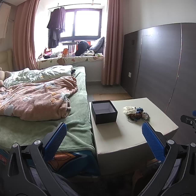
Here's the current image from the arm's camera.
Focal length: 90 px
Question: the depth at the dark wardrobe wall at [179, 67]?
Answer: approx. 58.6 centimetres

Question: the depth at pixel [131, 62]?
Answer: approx. 155.3 centimetres

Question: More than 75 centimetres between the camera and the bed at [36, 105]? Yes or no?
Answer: no

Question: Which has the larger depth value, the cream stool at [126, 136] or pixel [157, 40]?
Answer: pixel [157, 40]

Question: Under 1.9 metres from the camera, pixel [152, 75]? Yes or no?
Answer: yes

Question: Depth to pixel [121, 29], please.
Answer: approx. 151.3 centimetres

